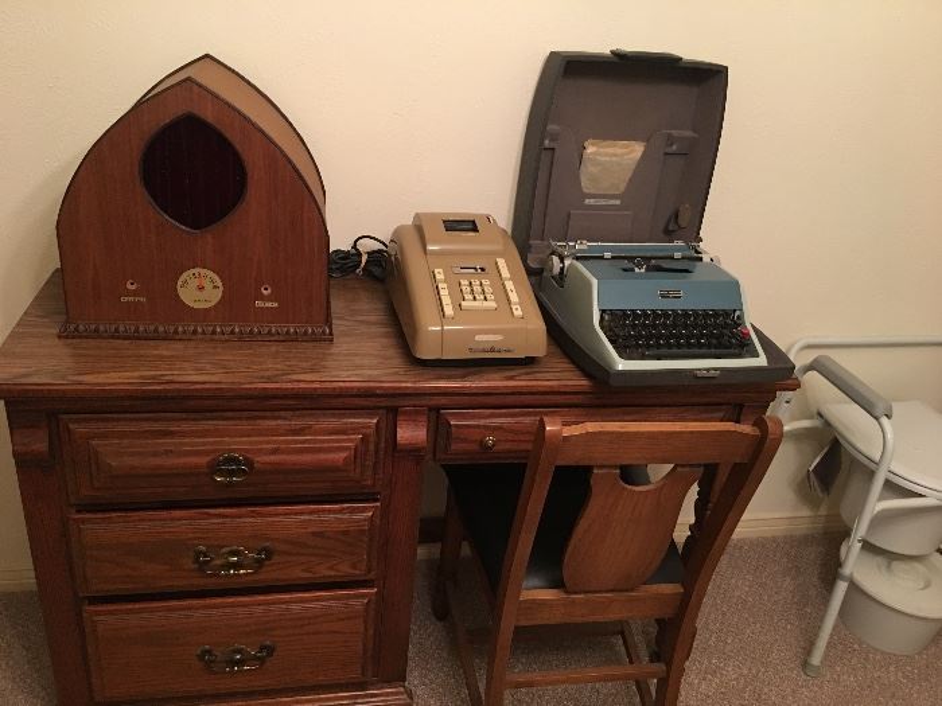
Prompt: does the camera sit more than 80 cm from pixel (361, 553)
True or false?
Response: True.

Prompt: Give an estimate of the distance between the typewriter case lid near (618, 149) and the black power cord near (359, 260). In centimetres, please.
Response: Around 47 cm.

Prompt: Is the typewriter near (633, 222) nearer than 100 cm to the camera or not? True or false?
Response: False.

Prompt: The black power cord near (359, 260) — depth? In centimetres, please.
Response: Around 211 cm.

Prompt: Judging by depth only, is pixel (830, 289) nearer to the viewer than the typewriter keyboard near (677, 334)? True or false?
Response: False.

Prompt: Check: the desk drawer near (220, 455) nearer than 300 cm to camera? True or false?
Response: True.

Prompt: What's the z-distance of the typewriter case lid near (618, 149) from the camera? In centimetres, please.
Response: Around 209 cm.

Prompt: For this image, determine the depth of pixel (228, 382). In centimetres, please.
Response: Around 175 cm.

